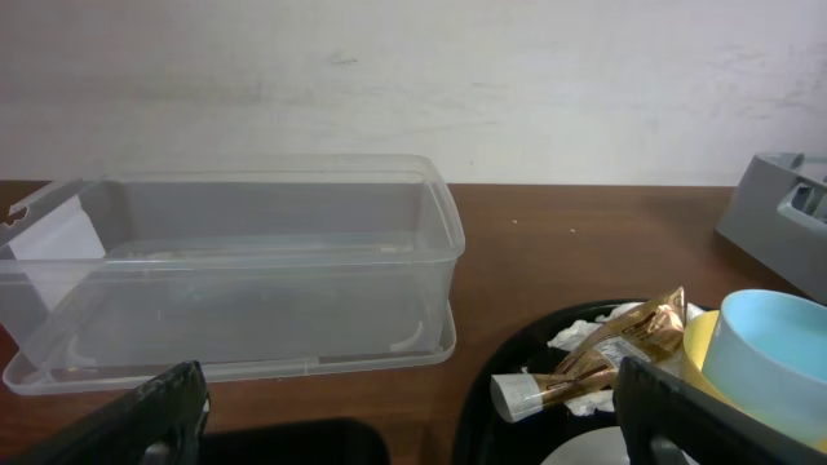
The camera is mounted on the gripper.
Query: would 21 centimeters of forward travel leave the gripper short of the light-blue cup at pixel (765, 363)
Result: no
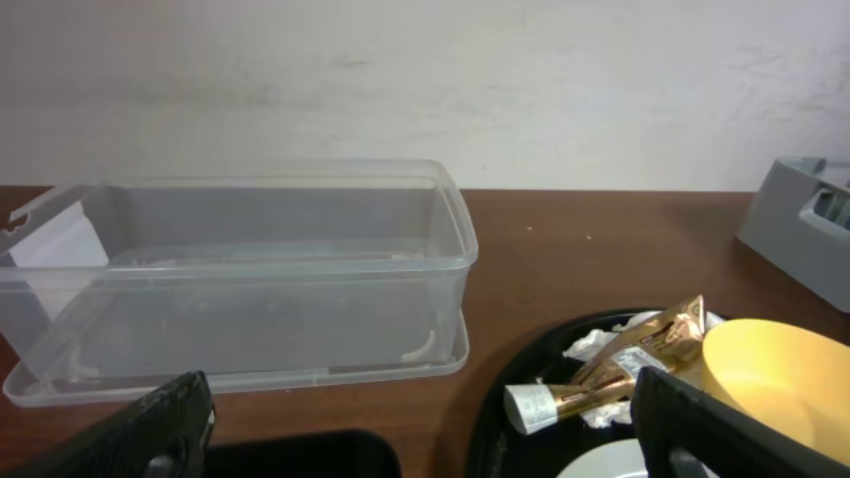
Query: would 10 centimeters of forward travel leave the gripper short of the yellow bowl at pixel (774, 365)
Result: yes
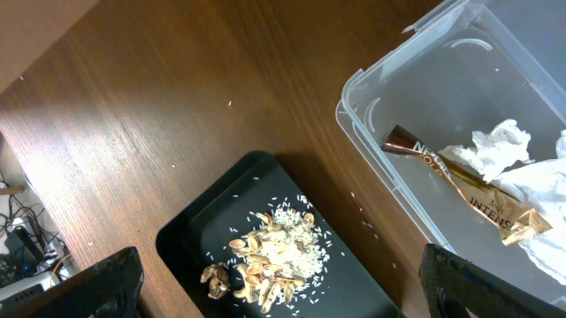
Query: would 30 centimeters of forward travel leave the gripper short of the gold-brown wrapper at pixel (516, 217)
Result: no
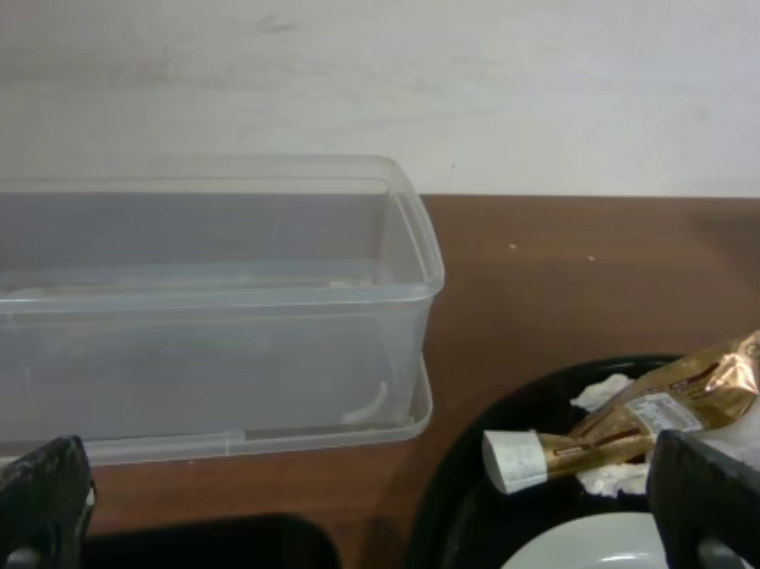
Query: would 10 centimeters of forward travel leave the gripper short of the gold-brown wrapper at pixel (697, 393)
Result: yes
